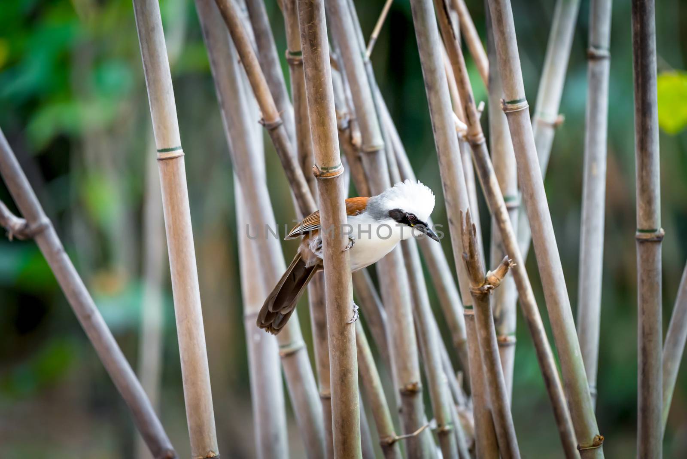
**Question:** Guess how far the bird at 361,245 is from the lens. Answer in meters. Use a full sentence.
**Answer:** The bird at 361,245 is at a depth of 0.943 meters.

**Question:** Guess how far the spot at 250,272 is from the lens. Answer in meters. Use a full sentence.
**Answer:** The spot at 250,272 is at a depth of 1.098 meters.

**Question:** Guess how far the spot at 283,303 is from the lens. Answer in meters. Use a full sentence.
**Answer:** The spot at 283,303 is at a depth of 0.943 meters.

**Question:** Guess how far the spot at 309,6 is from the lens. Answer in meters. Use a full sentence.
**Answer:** The spot at 309,6 is at a depth of 0.717 meters.

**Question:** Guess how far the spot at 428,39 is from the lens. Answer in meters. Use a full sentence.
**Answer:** The spot at 428,39 is at a depth of 0.845 meters.

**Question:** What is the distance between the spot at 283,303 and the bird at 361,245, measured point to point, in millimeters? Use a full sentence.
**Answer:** A string stretched from the spot at 283,303 to the bird at 361,245 would measure 107 millimeters.

